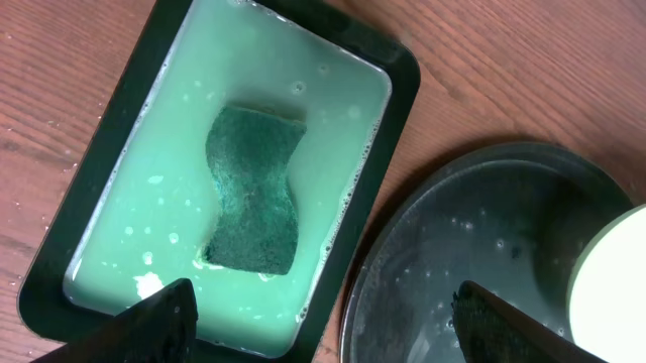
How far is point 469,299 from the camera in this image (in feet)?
0.283

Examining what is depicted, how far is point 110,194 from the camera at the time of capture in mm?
231

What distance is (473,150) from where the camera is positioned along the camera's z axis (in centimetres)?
29.1

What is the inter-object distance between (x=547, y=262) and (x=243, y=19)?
0.366 m

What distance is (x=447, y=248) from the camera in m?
0.303

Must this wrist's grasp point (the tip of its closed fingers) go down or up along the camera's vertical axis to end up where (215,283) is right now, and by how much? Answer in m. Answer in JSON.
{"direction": "down", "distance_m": 0.044}

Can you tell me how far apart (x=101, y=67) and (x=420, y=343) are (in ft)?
1.130

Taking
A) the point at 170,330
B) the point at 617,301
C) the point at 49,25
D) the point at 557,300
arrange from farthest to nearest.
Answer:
the point at 557,300 → the point at 617,301 → the point at 49,25 → the point at 170,330

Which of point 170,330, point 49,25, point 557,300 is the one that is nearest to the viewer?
point 170,330

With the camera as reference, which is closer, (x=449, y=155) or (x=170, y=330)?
(x=170, y=330)

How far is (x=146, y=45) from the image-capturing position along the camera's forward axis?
230 millimetres

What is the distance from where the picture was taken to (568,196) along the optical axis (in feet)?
1.104

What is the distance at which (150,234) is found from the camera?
23.8 centimetres

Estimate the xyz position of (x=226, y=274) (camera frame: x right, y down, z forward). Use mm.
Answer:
(-76, 72, 252)

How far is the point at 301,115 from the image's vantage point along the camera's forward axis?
26.5cm

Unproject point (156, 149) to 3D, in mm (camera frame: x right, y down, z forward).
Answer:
(-123, -24, 239)

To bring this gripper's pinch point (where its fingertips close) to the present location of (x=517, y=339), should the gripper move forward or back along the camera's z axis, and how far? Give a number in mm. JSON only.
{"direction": "back", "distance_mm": 29}

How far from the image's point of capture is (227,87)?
9.86 inches

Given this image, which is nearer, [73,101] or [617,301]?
[73,101]

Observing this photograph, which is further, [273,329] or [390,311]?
[390,311]

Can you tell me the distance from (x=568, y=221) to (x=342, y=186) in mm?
250

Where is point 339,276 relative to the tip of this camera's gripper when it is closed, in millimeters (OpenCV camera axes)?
(12, 43, 169)

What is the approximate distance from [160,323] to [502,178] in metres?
0.318

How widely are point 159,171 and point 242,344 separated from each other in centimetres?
14.7

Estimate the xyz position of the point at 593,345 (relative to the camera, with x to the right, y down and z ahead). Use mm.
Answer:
(231, 142, 281)

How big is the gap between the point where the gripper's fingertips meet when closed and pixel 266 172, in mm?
150

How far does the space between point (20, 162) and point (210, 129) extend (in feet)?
0.431
